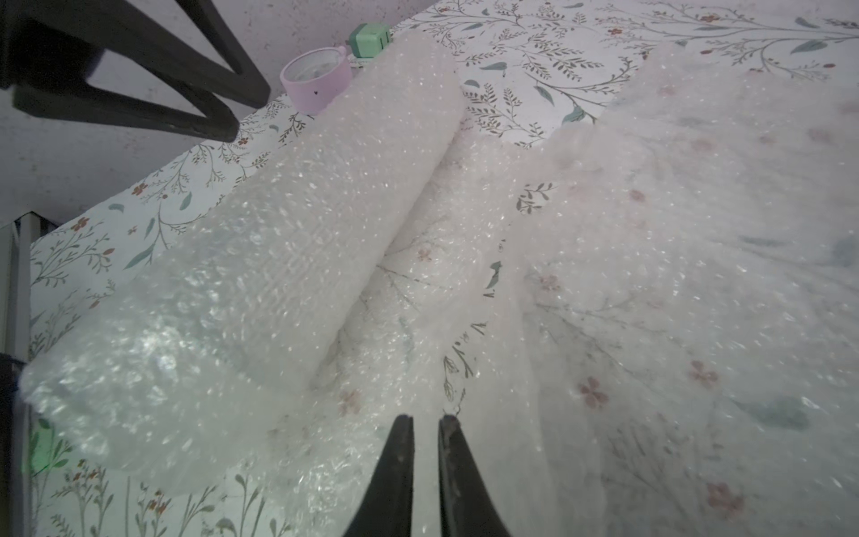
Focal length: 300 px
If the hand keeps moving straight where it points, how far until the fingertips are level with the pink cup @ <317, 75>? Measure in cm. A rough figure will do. 36
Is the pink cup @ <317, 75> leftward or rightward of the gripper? left
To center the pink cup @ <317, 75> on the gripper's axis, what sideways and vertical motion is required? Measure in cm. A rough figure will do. left 14 / up 12
